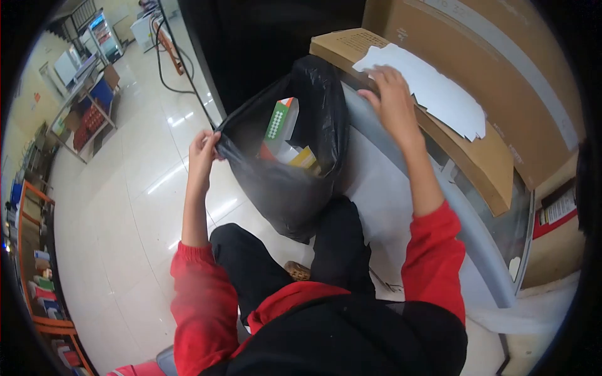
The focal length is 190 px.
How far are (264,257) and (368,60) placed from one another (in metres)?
0.64

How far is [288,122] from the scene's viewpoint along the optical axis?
1.889 ft

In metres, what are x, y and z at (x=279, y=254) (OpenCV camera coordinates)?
(-0.094, 0.366, 1.006)

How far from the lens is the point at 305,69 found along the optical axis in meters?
0.43

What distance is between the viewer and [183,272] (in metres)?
0.27

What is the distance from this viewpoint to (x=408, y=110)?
0.806 feet

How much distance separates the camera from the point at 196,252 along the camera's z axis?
11.64 inches

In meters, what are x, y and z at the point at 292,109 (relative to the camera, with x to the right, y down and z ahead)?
(-0.012, -0.231, 0.551)

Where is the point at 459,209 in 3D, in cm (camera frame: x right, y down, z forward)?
(32.0, 4.5, 27.8)

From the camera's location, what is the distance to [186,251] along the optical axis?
28.5 cm

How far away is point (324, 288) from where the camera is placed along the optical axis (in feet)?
1.39

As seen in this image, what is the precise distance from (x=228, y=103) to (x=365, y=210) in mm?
609

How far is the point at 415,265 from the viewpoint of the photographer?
0.27 m

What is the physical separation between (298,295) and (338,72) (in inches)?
21.87

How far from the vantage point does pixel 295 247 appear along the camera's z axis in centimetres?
106.8
